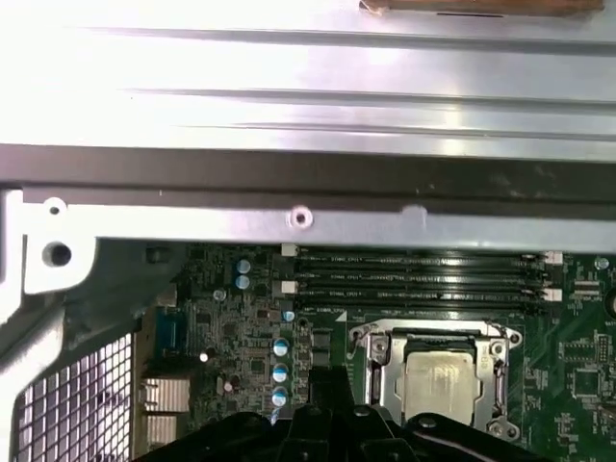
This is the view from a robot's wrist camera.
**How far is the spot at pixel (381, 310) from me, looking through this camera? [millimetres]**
about 225 millimetres

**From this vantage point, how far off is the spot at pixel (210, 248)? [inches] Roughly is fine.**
about 9 inches

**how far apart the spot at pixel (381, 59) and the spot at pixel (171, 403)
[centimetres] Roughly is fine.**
about 24 centimetres

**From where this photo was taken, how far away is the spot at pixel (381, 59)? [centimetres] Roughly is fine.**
about 25 centimetres

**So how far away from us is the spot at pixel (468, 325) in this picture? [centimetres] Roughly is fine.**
about 22 centimetres

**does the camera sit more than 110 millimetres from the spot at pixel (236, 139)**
yes

